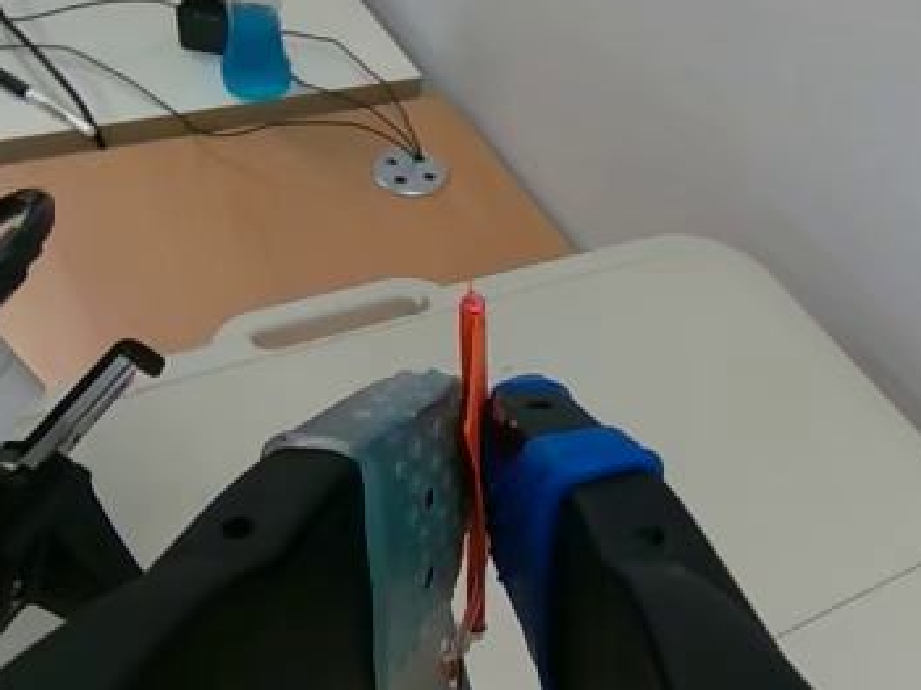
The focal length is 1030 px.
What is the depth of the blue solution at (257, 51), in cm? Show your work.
Real size ≈ 9.3 cm
Opposite edges: (257, 6), (257, 101)
Size in pixels = 101 − 6 = 95 px
Depth = focal length × real size / size in pixels = 1030 × 9.3 / 95 = 100.8 cm
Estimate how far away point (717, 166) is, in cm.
80.8
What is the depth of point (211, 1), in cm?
107.0
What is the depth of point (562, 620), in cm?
10.4
